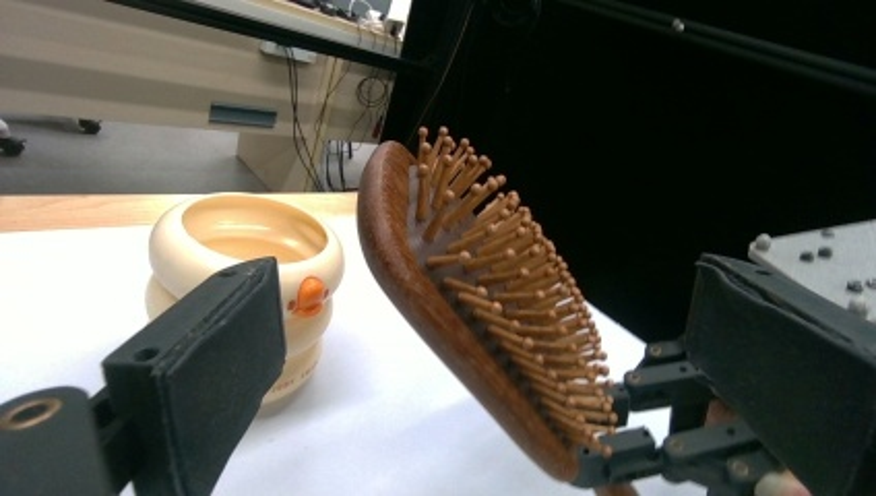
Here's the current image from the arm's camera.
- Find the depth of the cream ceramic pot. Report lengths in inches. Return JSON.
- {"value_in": 9.4}
